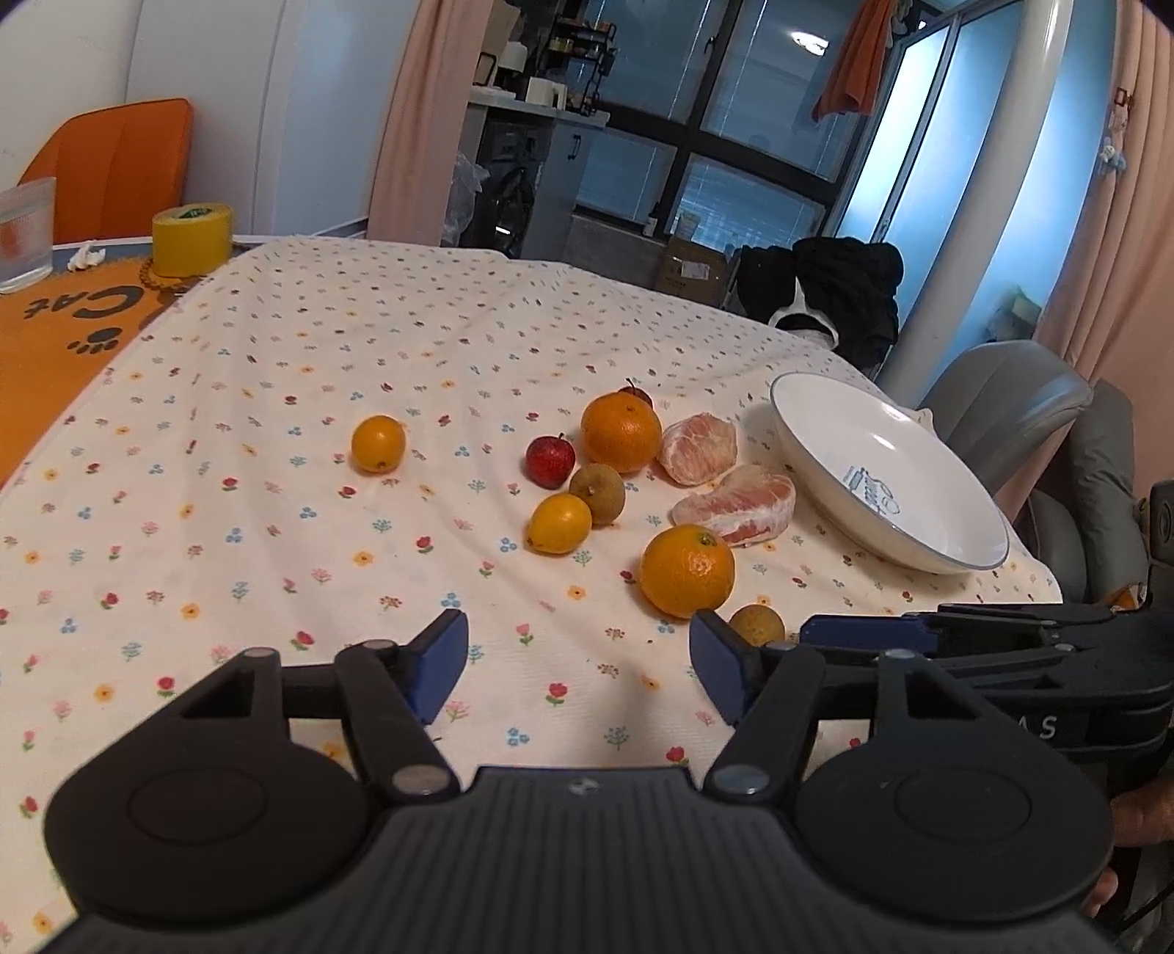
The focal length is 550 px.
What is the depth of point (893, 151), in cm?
159.3
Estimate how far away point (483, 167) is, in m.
1.45
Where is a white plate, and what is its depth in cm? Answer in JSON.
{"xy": [894, 488], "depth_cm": 36.8}
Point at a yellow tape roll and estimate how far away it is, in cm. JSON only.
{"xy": [189, 236], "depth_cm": 33.3}
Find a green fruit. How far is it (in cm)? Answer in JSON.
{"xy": [596, 485], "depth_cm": 24.3}
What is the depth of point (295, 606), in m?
0.17
